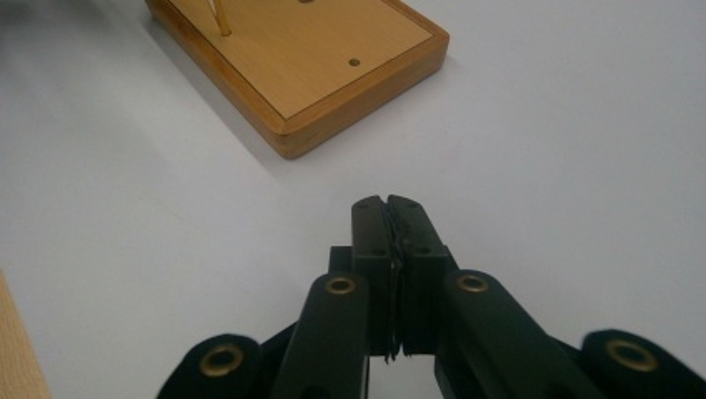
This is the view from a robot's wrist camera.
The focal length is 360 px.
The point at x=405, y=331 appears at a camera distance of seventy-six millimetres.
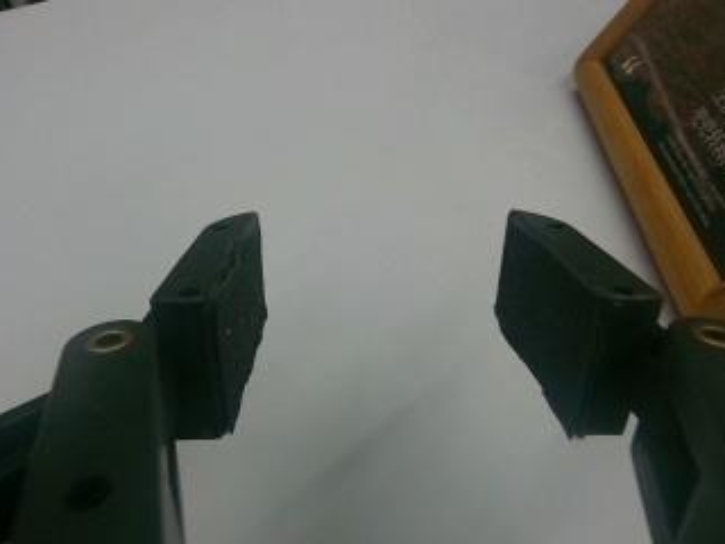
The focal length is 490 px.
The point at x=82, y=347 appears at a camera distance of seventy-one millimetres.
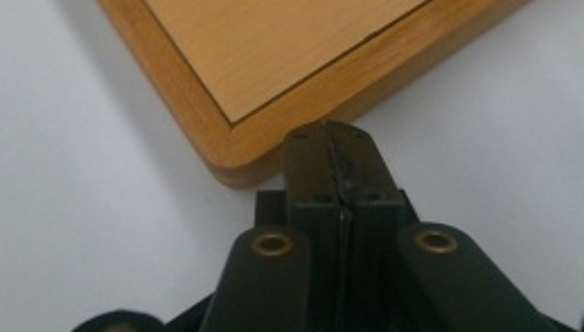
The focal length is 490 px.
The point at x=368, y=138 appears at a camera distance of one hundred one millimetres.
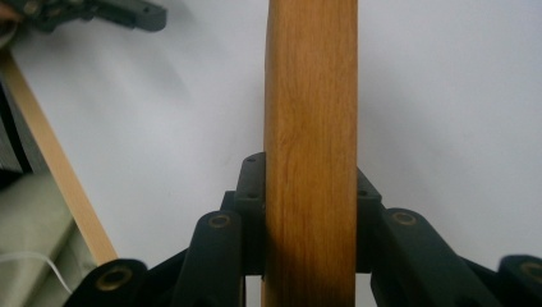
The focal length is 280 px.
The point at x=467, y=141 appears at a camera distance of one hundred ninety-four millimetres.
